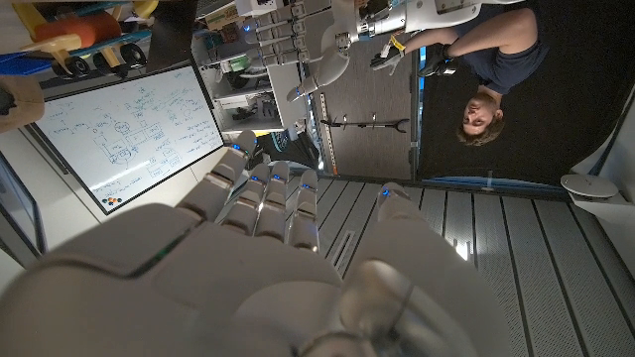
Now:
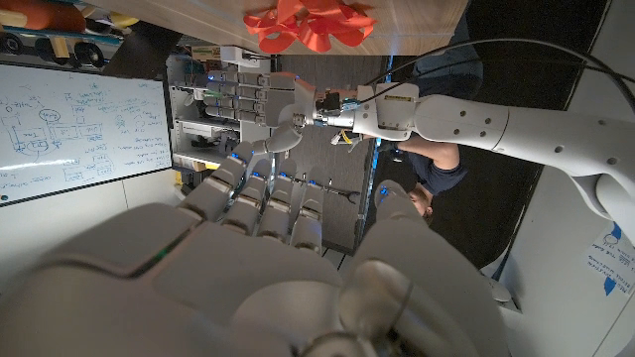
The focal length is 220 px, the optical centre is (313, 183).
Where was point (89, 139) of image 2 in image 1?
[155, 138]
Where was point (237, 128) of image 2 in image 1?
[269, 88]
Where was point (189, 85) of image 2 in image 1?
[214, 61]
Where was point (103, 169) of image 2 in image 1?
[173, 160]
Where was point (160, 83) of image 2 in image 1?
[190, 68]
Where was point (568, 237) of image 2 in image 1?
out of view
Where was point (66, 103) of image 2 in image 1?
[129, 112]
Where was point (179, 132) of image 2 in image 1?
[220, 110]
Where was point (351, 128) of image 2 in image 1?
[403, 28]
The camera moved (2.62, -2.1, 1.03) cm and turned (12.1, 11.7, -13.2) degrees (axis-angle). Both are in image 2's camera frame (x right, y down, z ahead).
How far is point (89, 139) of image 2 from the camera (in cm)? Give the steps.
Match in image 1: (155, 138)
Lens distortion: small
Corrected for the turn = (155, 138) rotated by (-12.1, -11.7, 13.2) degrees = (96, 136)
Disparity in x = 96 - 89 = 7 px, too small to triangulate
Depth by eye ≈ 148.8 cm
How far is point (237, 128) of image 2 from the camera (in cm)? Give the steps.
Match in image 1: (269, 88)
Lens distortion: small, but non-square pixels can throw off triangulation
Depth by eye ≈ 188.1 cm
